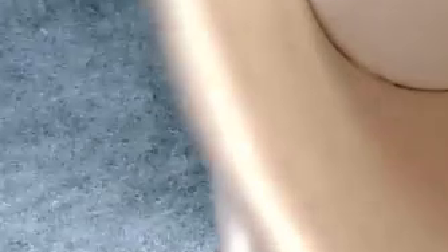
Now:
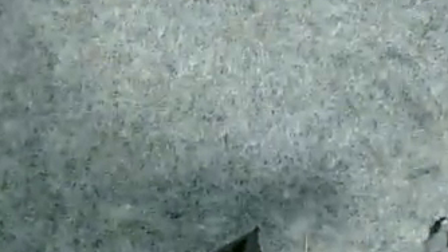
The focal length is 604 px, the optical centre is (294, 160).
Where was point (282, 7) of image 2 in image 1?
out of view
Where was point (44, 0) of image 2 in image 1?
out of view
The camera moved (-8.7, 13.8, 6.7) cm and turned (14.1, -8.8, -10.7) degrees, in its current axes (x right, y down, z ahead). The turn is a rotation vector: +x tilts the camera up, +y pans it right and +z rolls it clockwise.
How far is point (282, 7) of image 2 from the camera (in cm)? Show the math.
In image 1: out of view, so can't triangulate
Estimated depth ≈ 16.3 cm
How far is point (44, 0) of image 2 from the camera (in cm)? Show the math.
In image 1: out of view, so can't triangulate
Estimated depth ≈ 17.6 cm
